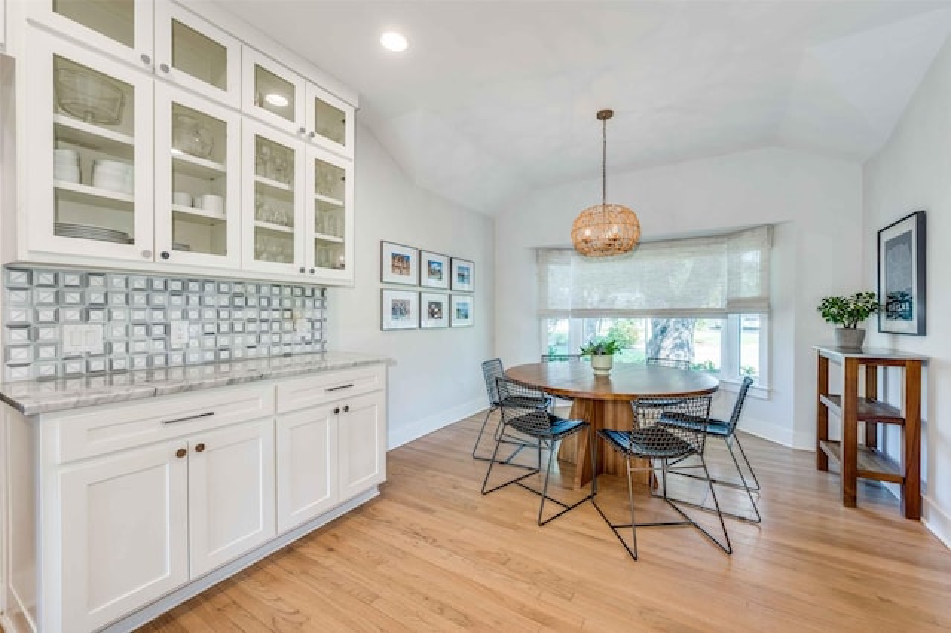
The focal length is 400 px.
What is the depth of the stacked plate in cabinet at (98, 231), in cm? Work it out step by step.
Edges: (54, 228), (132, 238)
Actual size: about 31.3 cm
Size in the image = sqrt((132 - 54)^2 + (238 - 228)^2) = 79 px
Depth = focal length * actual size / size in the image = 400 * 31.3 / 79 = 158.5 cm
